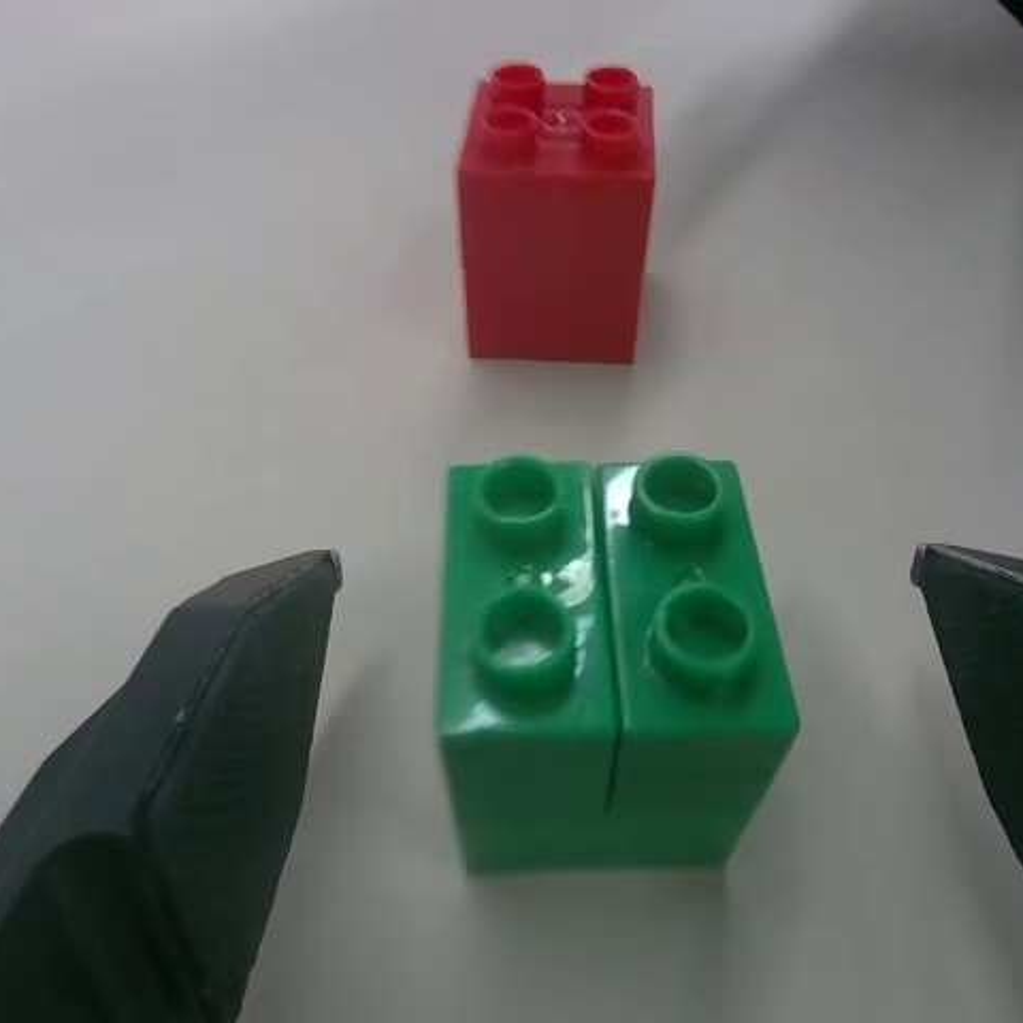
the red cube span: 48 mm
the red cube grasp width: 31 mm
